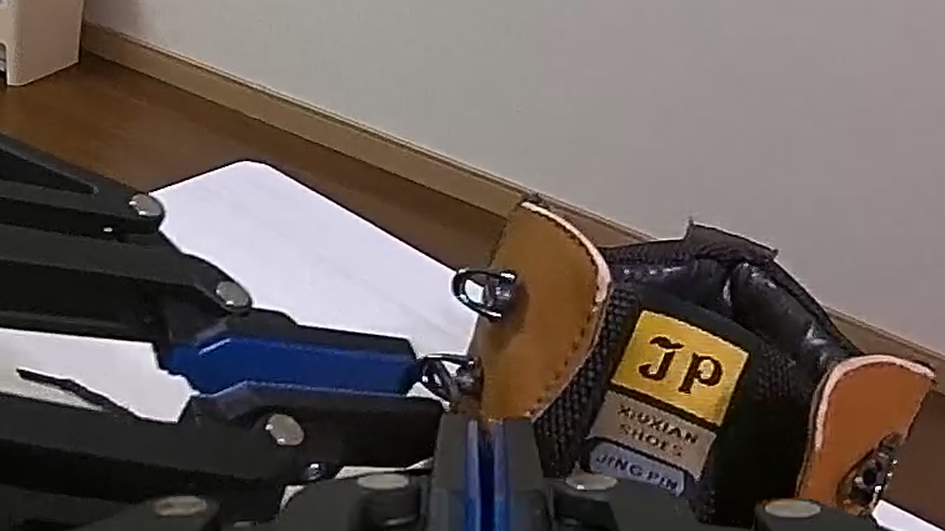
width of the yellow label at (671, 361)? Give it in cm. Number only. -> 1.8
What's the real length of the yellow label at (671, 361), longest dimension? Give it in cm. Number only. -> 2.7
